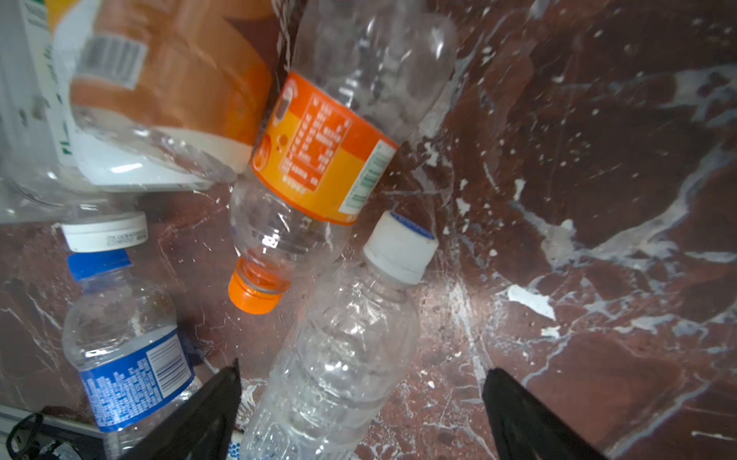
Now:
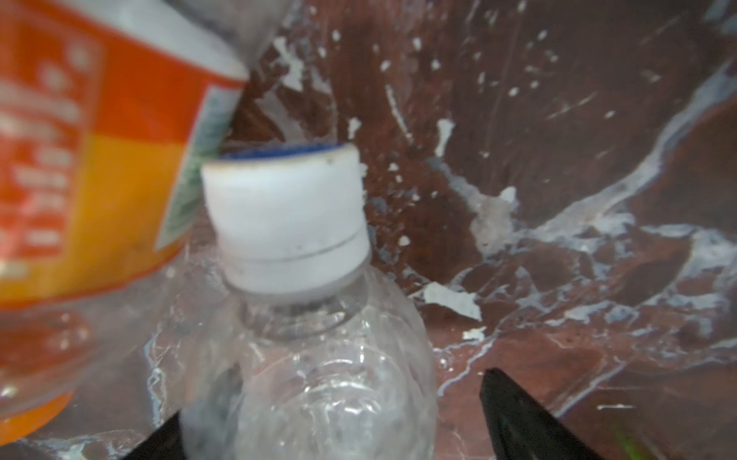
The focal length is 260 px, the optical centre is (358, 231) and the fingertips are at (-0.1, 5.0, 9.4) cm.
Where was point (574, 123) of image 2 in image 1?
[610, 181]
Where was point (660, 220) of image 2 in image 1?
[701, 248]
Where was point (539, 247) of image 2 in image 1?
[597, 263]
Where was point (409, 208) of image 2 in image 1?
[497, 231]
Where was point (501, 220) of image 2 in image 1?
[564, 242]
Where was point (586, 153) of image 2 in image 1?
[623, 198]
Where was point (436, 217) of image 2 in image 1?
[515, 238]
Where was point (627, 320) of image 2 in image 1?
[697, 336]
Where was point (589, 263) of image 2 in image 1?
[644, 279]
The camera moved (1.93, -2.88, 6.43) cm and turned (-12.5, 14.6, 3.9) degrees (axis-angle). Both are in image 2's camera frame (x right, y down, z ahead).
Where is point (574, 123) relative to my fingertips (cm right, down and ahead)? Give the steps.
In image 1: (610, 181)
Lens distortion: small
Corrected for the turn = (610, 181) rotated by (12.5, -14.6, -3.9) degrees = (512, 120)
Parallax in x = 512 - 574 = -62 px
Pixels from centre = 512 - 358 = 154 px
Depth = (focal length × move right - pixels from centre × move ahead) / parallax = (260 × 1.93 - 154 × 6.43) / (-62) = (501.8 - 990.22) / (-62) = -488.42 / (-62) = 7.9 cm
Right of the camera ≈ 6.6 cm
Down from the camera ≈ -3.1 cm
From the fingertips = (right, down, depth) - fingertips = (6.6, -3.1, 7.9) - (-0.1, 5.0, 9.4) = (6.7, -8.1, -1.5) cm
Between the fingers? no
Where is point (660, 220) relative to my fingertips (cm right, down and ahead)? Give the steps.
In image 1: (701, 248)
Lens distortion: small
Corrected for the turn = (701, 248) rotated by (12.5, -14.6, -3.9) degrees = (565, 177)
Parallax in x = 565 - 660 = -95 px
Pixels from centre = 565 - 358 = 207 px
Depth = (focal length × move right - pixels from centre × move ahead) / parallax = (260 × 1.93 - 207 × 6.43) / (-95) = (501.8 - 1331.01) / (-95) = -829.21 / (-95) = 8.7 cm
Right of the camera = (x - centre x) × depth / focal length = (660 - 358) × 8.7 / 260 = 10.1 cm
Down from the camera = (y - centre y) × depth / focal length = (220 - 231) × 8.7 / 260 = -0.4 cm
From the fingertips = (right, down, depth) - fingertips = (10.1, -0.4, 8.7) - (-0.1, 5.0, 9.4) = (10.2, -5.4, -0.7) cm
Between the fingers? no
